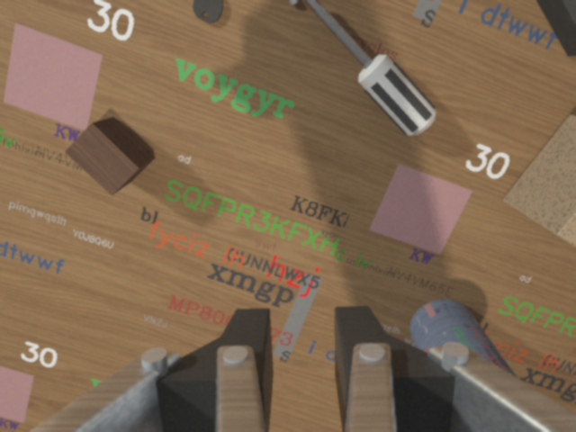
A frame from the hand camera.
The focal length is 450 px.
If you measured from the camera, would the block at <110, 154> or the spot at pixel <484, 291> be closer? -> block at <110, 154>
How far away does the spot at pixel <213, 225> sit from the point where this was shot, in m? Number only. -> 0.352
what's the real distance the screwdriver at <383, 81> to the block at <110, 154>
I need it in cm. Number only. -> 18.6
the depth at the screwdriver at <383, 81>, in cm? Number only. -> 29.2
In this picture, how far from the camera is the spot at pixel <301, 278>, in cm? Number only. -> 36.5
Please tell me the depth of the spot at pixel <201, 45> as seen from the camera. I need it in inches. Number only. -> 12.2
